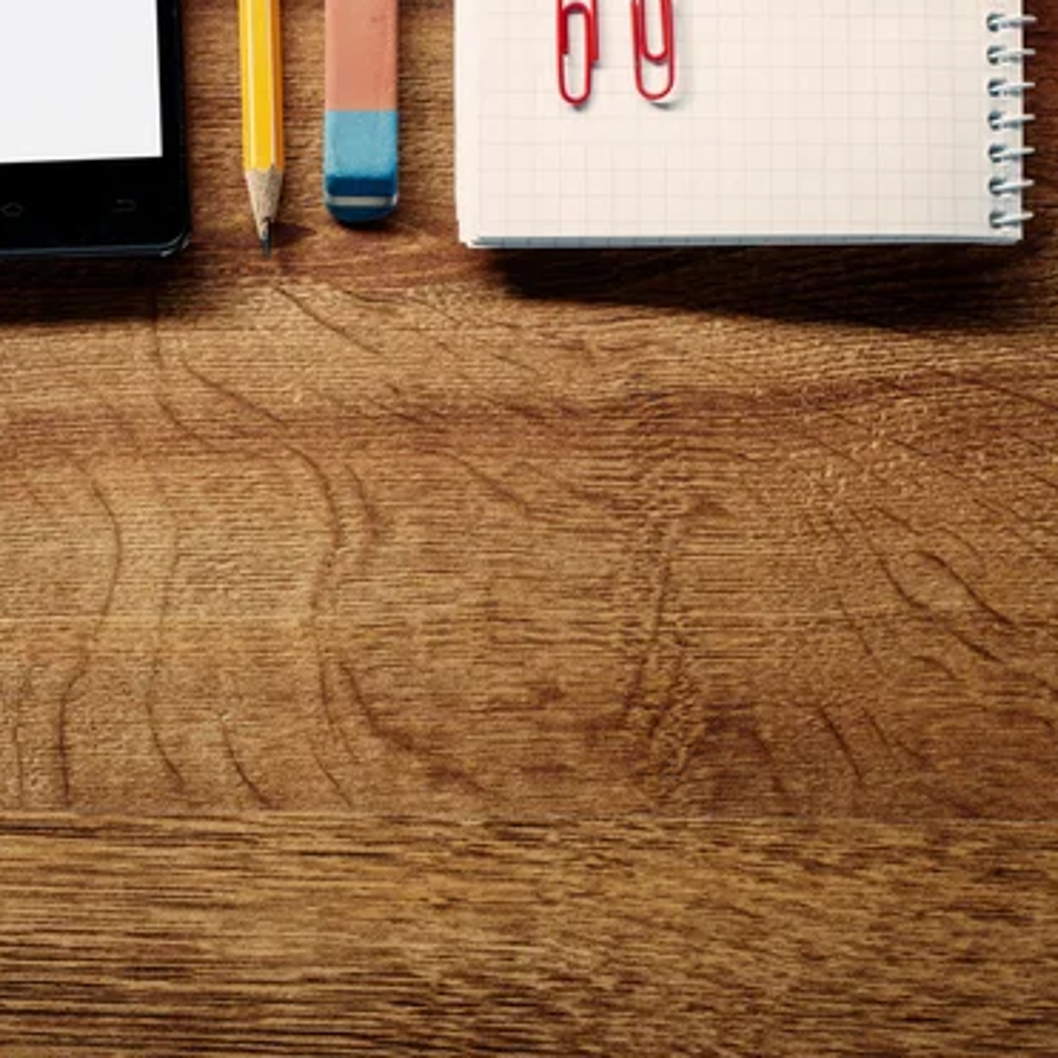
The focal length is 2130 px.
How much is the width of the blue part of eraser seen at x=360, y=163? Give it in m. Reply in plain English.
A grasp on the blue part of eraser seen at x=360, y=163 requires a jaw opening of about 0.013m.
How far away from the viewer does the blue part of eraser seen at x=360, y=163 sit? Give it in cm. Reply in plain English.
The distance from the camera to the blue part of eraser seen at x=360, y=163 is 40.7cm.
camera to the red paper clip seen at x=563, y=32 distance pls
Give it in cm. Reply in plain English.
Relative to the camera, the red paper clip seen at x=563, y=32 sits at a depth of 40.3cm.
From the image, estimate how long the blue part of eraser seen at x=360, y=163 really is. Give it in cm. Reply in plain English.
The object referred to as the blue part of eraser seen at x=360, y=163 is roughly 2.1cm long.
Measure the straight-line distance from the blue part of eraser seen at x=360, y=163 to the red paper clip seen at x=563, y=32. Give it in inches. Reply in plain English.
A string stretched from the blue part of eraser seen at x=360, y=163 to the red paper clip seen at x=563, y=32 would measure 1.8in.
